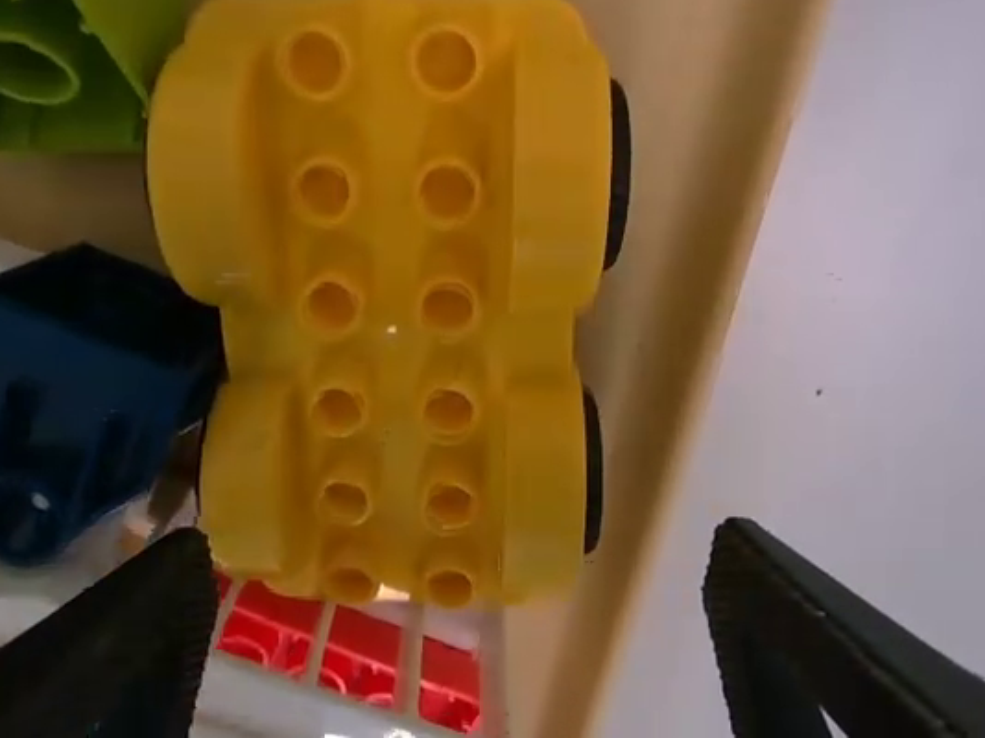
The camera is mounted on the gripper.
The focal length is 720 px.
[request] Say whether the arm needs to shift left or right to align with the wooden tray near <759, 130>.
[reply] right
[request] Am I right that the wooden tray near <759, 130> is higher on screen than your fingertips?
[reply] yes
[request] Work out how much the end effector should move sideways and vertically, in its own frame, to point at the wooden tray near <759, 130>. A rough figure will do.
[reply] right: 5 cm and up: 5 cm
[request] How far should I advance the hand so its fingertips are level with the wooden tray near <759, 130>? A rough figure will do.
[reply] approx. 4 cm
